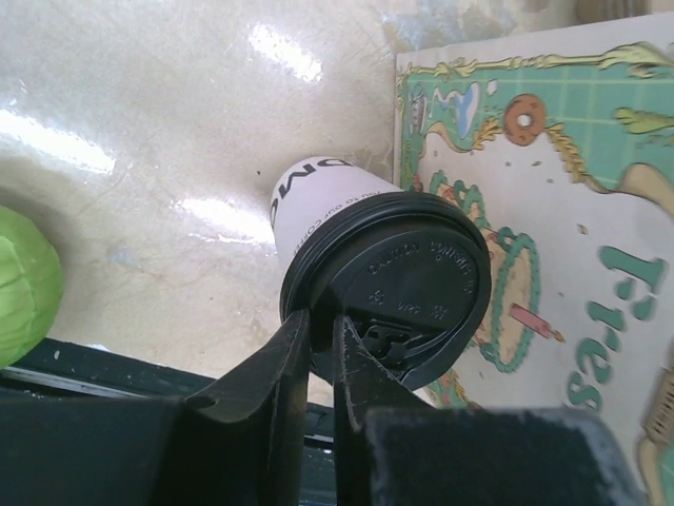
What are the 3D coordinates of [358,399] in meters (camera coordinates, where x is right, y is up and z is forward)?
(0.003, -0.027, 0.076)

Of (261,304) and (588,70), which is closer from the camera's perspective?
(588,70)

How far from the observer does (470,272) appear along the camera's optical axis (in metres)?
0.157

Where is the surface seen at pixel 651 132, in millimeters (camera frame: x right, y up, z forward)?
(83, 33, 110)

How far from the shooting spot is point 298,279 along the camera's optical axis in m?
0.146

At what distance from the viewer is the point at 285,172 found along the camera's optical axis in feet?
0.800

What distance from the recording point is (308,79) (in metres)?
0.242

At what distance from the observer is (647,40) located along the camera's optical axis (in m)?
0.108

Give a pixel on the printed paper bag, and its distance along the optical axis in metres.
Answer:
(547,211), 0.149 metres

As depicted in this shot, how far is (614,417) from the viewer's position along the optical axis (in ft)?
0.438

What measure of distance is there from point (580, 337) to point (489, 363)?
60 millimetres

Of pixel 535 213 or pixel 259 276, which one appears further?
pixel 259 276

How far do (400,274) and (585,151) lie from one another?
72 mm

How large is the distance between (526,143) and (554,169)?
0.68 inches

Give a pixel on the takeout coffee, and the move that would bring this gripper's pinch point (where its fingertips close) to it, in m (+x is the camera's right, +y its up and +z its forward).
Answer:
[316, 195], offset (-0.004, 0.051, 0.032)

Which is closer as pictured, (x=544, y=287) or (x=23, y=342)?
(x=544, y=287)

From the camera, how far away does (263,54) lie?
23.1cm

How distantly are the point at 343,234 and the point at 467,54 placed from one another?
0.105 meters

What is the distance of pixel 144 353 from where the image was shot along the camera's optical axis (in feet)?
0.920

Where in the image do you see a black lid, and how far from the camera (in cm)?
(416, 276), 15.1 cm
